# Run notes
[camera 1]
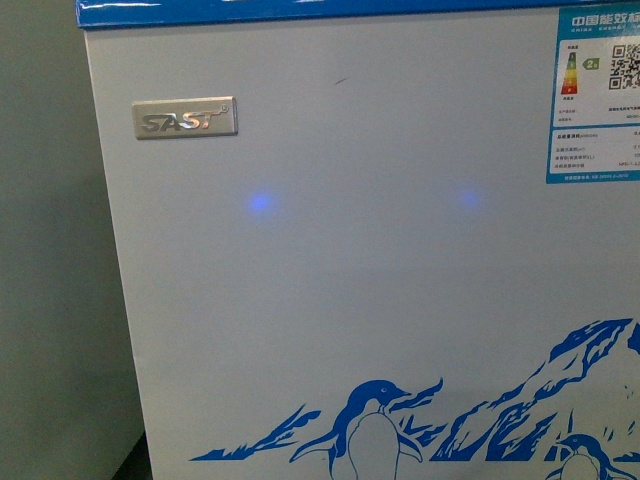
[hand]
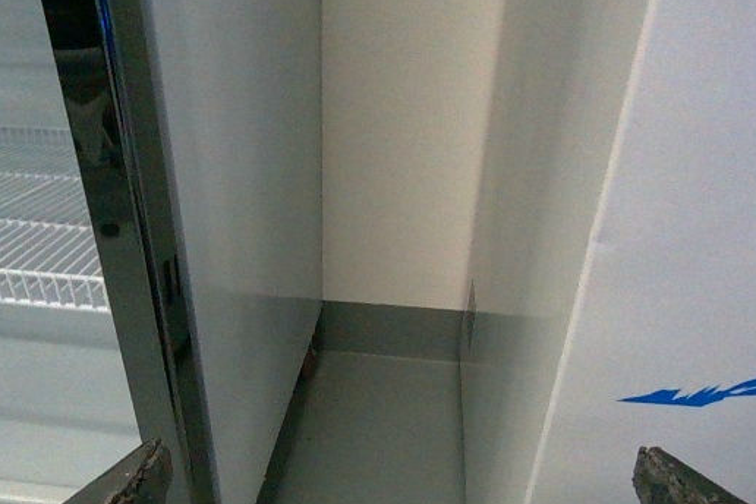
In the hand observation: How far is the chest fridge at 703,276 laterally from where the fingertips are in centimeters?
Right: 16.3 centimetres.

